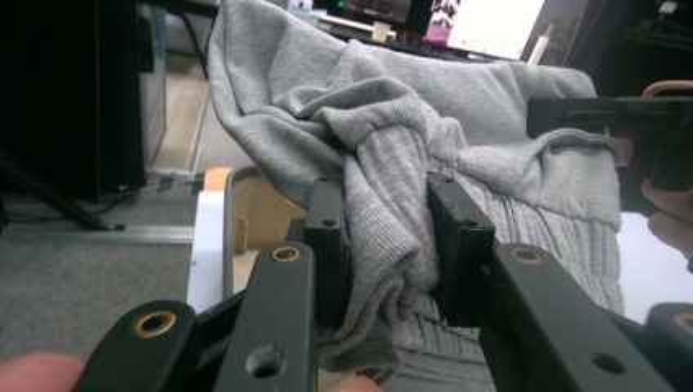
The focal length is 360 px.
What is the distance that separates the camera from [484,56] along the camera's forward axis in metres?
2.08

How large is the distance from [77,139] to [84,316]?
54.7 centimetres

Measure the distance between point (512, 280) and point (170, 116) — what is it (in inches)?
101.51

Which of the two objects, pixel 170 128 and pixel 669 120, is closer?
pixel 669 120

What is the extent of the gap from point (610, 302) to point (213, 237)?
325mm

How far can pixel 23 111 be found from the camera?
1.01 meters

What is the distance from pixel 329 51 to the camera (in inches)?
5.93

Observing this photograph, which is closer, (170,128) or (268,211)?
(268,211)

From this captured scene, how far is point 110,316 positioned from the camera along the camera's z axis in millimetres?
987

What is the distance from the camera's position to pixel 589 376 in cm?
4.6

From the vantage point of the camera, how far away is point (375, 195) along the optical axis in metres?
0.10

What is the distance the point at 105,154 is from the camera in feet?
4.25

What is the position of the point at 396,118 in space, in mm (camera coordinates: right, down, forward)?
(16, -24, 110)

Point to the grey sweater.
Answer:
[425, 155]

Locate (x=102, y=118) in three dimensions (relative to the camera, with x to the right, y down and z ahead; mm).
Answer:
(-841, -266, 1216)

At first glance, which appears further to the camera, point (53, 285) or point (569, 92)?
point (53, 285)

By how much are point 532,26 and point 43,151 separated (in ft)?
7.88

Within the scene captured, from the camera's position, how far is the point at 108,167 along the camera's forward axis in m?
1.33
